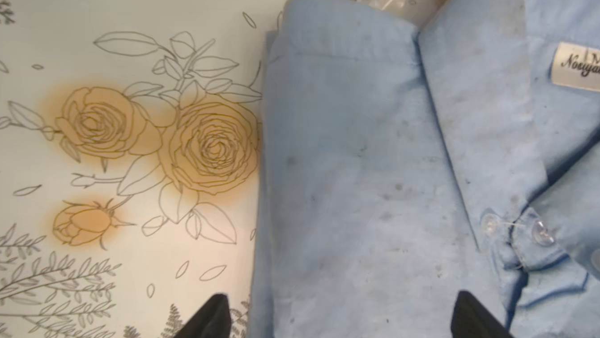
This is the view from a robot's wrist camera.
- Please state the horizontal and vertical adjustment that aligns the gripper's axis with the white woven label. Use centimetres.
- The move is 15.0cm right and 4.1cm up.
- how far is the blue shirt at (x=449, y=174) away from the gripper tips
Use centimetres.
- Roughly 9.0cm.
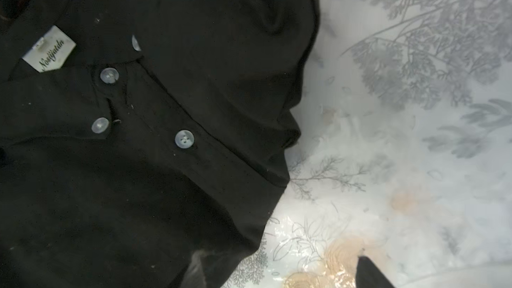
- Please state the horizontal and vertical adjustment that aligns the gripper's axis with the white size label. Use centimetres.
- The move is 15.7cm left and 6.4cm up.
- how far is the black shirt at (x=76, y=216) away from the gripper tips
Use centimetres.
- Roughly 14.4cm.
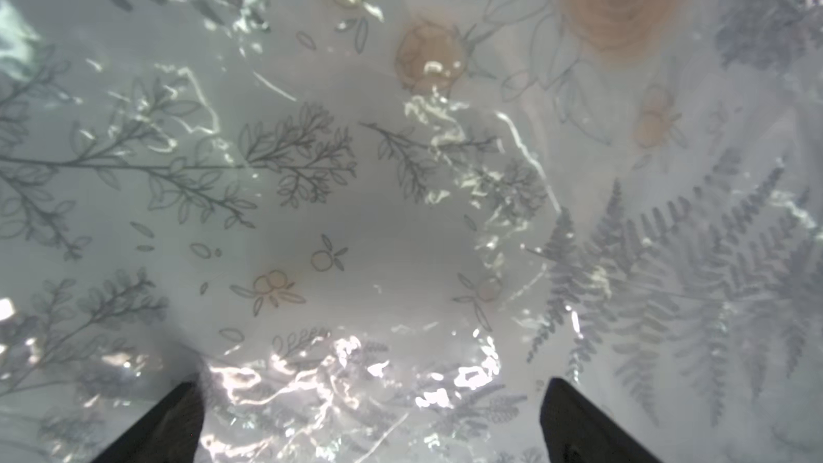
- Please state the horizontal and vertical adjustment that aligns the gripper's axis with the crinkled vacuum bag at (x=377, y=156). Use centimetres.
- The move is 0.3cm right and 5.5cm up.
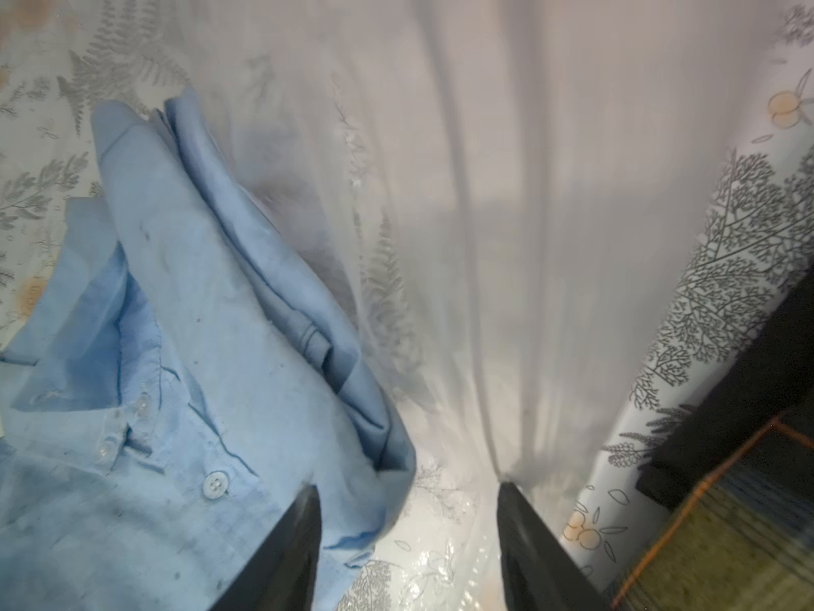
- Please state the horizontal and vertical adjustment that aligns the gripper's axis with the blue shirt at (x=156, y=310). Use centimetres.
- The move is 10.9cm left and 1.9cm up.
